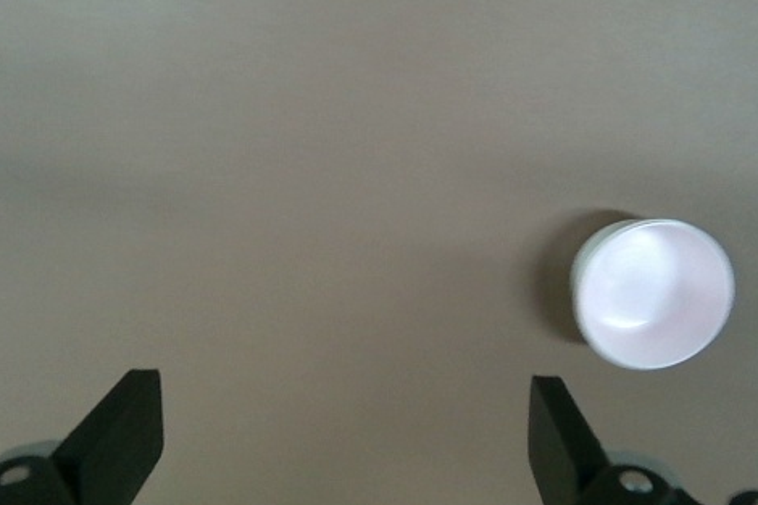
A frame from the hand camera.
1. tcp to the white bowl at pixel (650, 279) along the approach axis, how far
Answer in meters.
~0.343 meters
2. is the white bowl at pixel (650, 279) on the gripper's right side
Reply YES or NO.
YES
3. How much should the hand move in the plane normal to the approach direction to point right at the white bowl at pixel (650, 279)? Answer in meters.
right by 0.227 meters, down by 0.054 meters
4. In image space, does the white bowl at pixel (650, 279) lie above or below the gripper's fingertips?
above
